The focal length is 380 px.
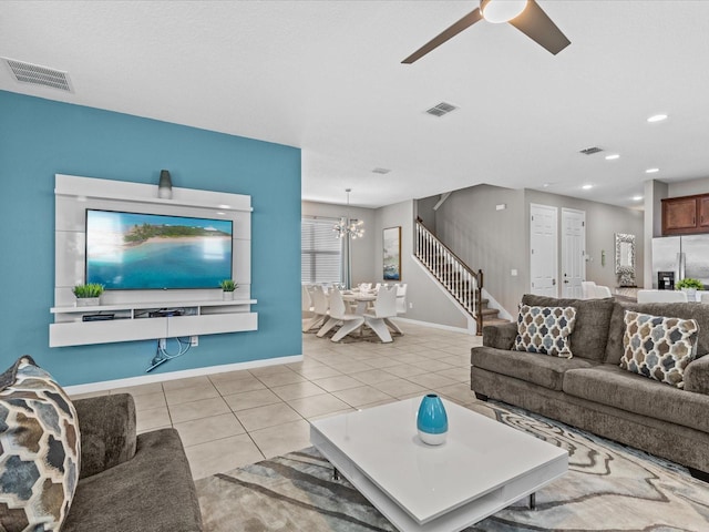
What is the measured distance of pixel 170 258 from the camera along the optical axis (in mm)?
4117

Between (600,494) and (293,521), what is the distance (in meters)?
1.57

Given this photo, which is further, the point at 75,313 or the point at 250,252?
the point at 250,252

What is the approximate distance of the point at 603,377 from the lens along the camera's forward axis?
101 inches

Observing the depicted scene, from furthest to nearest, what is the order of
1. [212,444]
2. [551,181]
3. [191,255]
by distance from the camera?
[551,181] > [191,255] > [212,444]

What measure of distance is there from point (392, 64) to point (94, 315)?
3533 millimetres

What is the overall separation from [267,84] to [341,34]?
94cm

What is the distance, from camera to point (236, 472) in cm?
223

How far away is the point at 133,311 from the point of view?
3850mm

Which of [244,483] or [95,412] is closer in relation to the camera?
[95,412]

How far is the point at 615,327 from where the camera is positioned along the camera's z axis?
3.03m

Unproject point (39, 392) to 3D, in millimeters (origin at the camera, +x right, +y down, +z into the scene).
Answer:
(-975, 392, 1188)

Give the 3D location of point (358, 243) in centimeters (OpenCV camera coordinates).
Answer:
(9, -56, 941)

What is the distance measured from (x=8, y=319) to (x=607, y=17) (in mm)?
5175

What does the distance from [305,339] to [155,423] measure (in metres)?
3.59

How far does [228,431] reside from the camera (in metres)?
2.82

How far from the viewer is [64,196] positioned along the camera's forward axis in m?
3.61

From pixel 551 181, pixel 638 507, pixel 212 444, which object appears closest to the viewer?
pixel 638 507

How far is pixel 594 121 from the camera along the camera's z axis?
4102 mm

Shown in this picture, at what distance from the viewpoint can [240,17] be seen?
7.92ft

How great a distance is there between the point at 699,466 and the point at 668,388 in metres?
0.41

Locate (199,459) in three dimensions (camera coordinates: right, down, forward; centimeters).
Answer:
(-97, 121, 241)

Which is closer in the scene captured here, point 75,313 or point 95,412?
point 95,412
